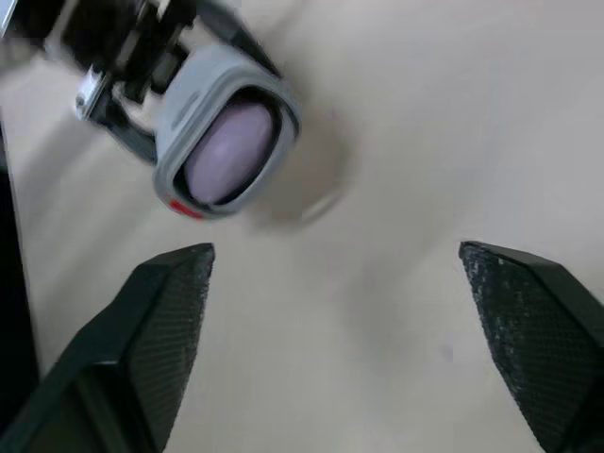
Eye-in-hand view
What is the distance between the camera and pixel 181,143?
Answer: 14.5 cm
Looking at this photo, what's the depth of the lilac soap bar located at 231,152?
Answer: 14.6 cm
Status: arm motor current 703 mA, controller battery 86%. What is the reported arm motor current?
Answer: 703 mA.
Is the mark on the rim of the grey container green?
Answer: No, the mark on the rim of the grey container is red.
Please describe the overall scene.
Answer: A grey, rounded container holding a smooth purple object appears above a pale surface, next to dark mechanical parts that resemble another gripper. Two dark, textured gripper fingers extend into view from the lower corners. The image is somewhat blurry, and soft shadows fall across the surface.
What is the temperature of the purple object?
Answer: The photo cannot show that.
